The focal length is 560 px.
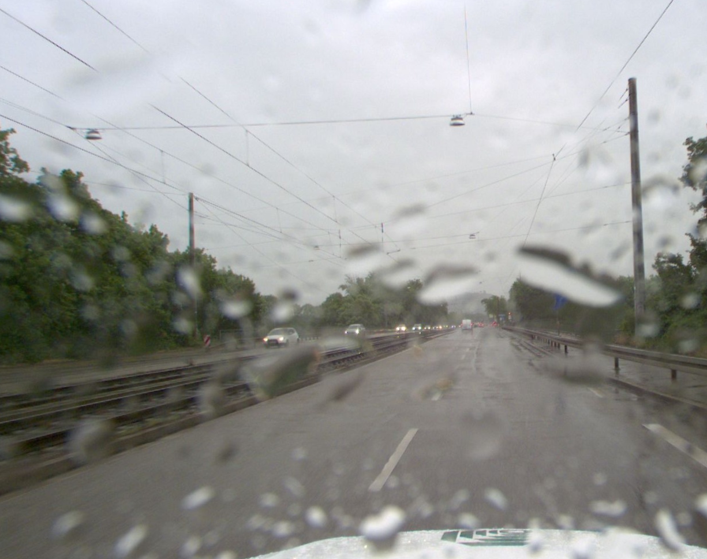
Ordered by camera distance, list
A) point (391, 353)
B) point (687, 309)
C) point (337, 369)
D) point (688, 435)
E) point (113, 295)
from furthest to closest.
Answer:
point (113, 295) → point (391, 353) → point (687, 309) → point (337, 369) → point (688, 435)

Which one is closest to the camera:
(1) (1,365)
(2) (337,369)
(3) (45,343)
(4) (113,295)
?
(2) (337,369)

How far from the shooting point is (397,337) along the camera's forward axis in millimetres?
47834

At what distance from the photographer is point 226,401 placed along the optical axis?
10.6 m

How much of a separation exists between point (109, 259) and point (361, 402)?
32784mm

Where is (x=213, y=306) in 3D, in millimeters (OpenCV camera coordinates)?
(-11637, 2560, 53995)

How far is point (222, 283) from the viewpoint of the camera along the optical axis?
54127 millimetres

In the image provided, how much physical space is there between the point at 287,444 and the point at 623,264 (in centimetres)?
2264

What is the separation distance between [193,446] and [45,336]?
29.3m

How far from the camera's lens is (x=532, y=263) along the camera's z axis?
2648cm

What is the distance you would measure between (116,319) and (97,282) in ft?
11.7

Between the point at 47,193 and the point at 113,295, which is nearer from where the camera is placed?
the point at 47,193

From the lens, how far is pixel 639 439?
6.29m

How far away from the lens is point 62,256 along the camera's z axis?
32792 millimetres

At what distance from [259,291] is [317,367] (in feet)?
143

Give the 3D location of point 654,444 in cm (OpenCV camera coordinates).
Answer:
(359, 194, 596)

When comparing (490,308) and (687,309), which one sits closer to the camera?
(687,309)

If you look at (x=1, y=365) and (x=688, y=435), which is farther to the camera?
(x=1, y=365)

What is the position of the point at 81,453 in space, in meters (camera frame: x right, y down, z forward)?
(-2.90, 1.94, 6.97)

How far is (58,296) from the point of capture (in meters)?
34.5

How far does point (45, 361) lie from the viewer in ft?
108

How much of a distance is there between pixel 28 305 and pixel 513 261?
82.5ft

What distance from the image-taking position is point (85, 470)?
6562mm
